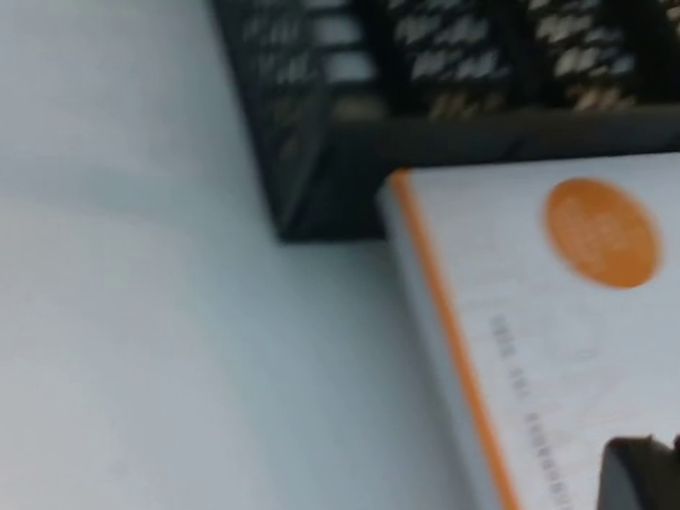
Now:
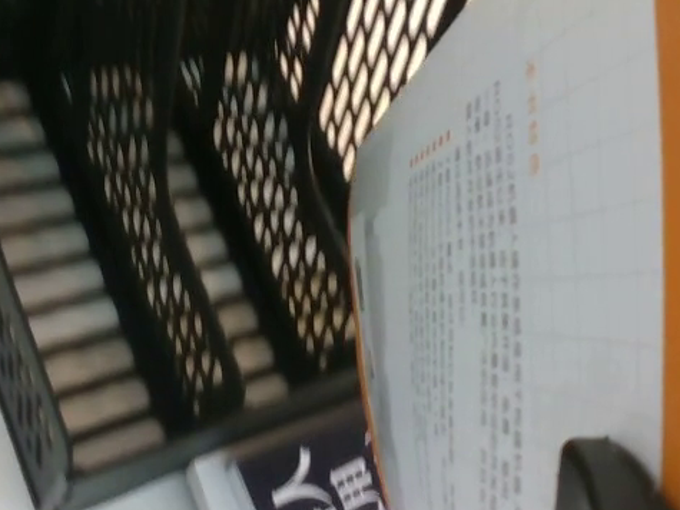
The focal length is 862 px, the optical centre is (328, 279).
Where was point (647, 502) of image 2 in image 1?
on the gripper
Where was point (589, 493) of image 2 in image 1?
on the gripper
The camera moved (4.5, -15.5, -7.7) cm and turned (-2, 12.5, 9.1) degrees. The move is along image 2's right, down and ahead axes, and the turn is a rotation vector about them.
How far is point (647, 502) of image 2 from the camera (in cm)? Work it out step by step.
In image 1: it moves with the camera, so can't triangulate
Depth by eye ≈ 9.1 cm
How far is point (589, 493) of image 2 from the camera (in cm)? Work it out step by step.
In image 1: it moves with the camera, so can't triangulate
Depth by eye ≈ 9.4 cm
